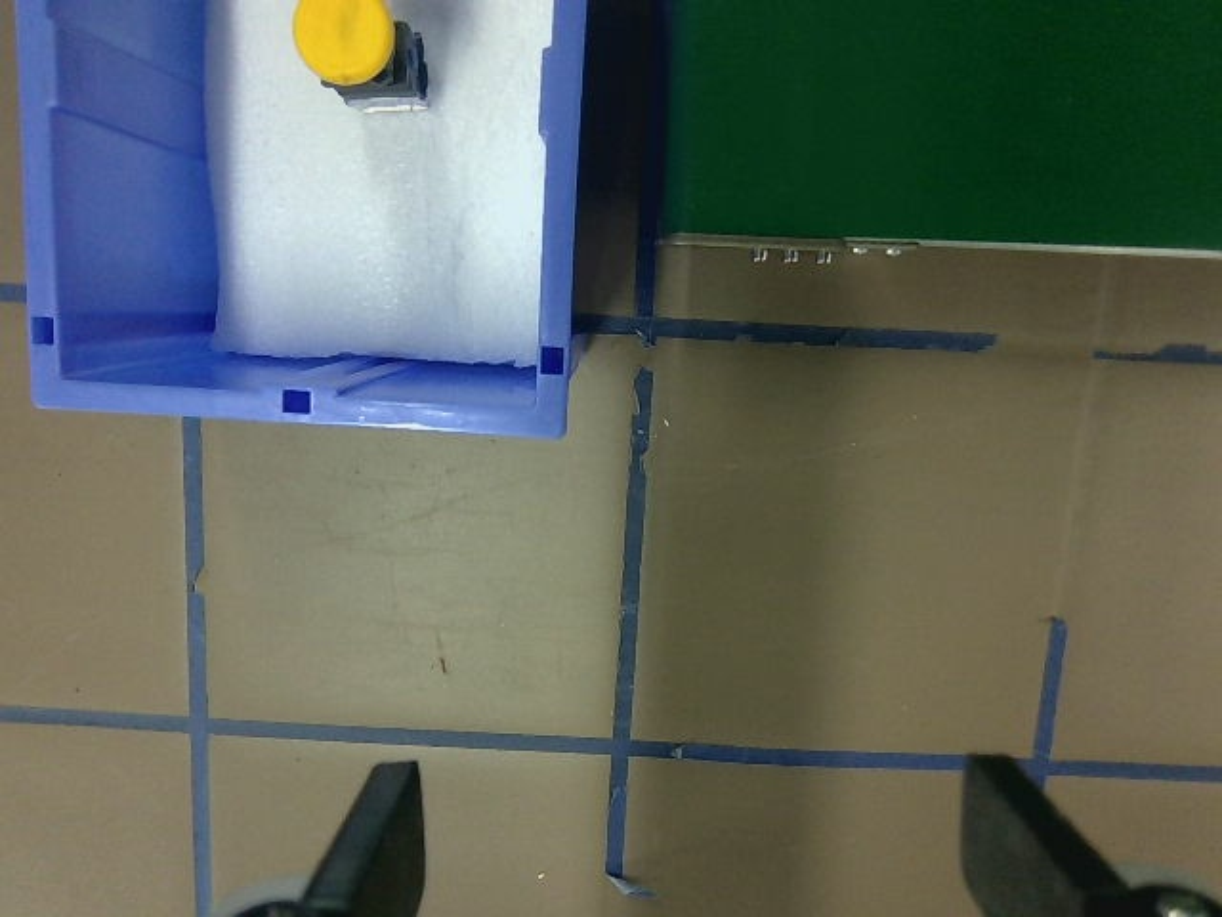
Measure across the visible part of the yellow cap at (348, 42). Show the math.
Real size ≈ 3.7 cm
Endpoints: (296, 42), (394, 42)
Size in pixels = 394 − 296 = 98 px
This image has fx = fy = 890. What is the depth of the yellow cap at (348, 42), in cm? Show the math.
Distance = focal length × real size ÷ size in pixels = 890 × 3.7 ÷ 98 = 33.6 cm
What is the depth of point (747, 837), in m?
0.521
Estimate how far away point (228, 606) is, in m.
0.497
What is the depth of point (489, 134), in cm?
42.0
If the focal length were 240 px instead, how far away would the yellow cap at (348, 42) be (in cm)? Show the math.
Distance = focal length × real size ÷ size in pixels = 240 × 3.7 ÷ 98 = 9.1 cm
